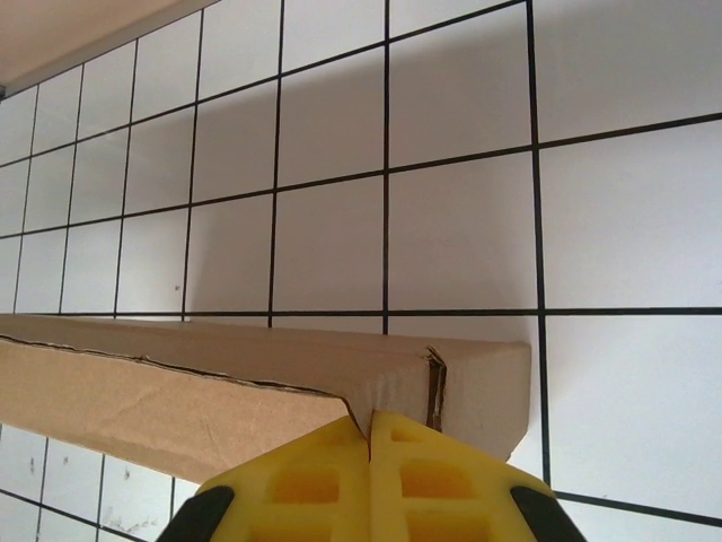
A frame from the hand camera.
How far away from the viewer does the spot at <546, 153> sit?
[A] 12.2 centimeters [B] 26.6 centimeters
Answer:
[B]
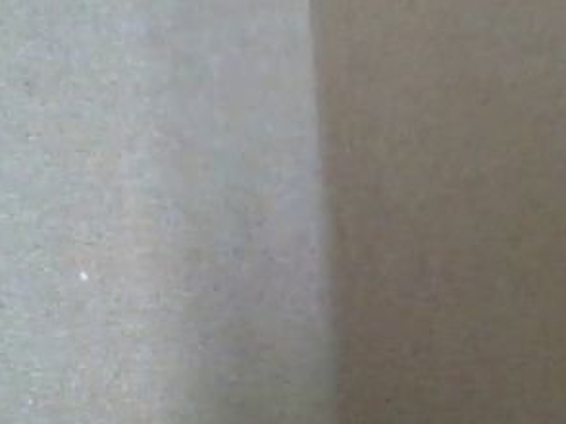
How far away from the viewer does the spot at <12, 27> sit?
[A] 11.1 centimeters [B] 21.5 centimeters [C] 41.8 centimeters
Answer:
[A]
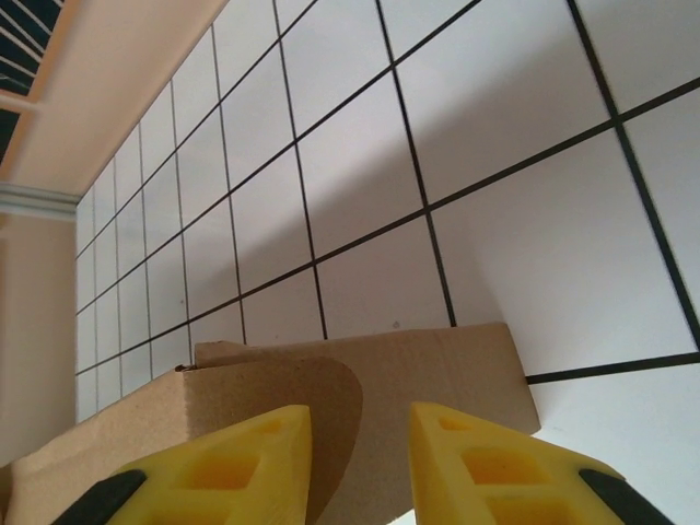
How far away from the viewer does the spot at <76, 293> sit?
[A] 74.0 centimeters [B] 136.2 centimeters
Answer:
[A]
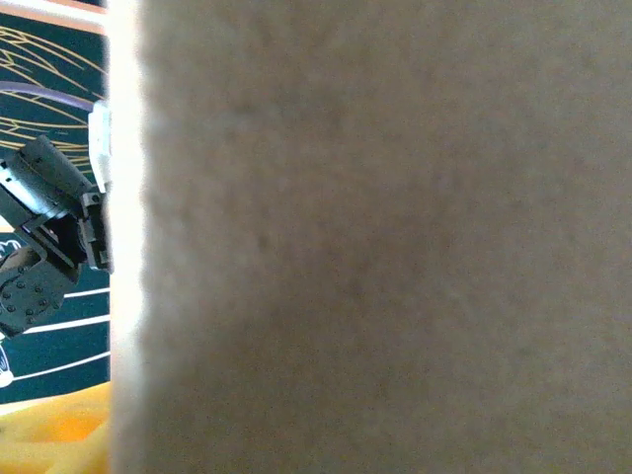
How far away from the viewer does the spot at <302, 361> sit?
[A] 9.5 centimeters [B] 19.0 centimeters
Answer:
[A]
